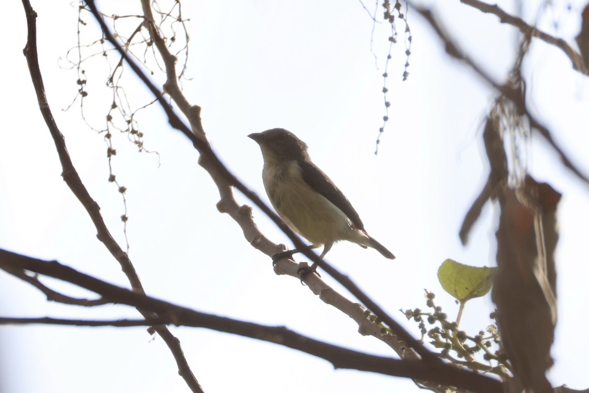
The small bird perched located at (308, 194) — real length?
8.0 centimeters
i need the depth for the small bird perched located at (308, 194)
40.4 centimeters
